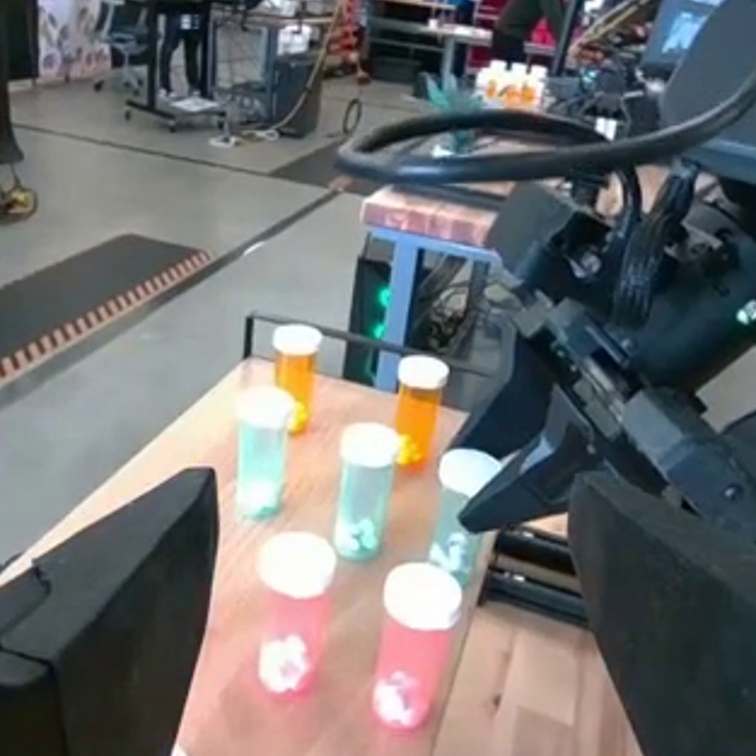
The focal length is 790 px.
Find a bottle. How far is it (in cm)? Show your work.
Location: (363, 489)
Edge pixels: (361, 558), (372, 423)
Span in pixels = √((372 − 361)² + (558 − 423)²) = 135 px
True span ≈ 6.7 cm
Distance from the camera = focal length × true span ÷ span in pixels = 790 × 6.7 ÷ 135 = 39.2 cm
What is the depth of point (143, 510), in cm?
9.0
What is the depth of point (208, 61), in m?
5.92
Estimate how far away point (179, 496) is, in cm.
9.5
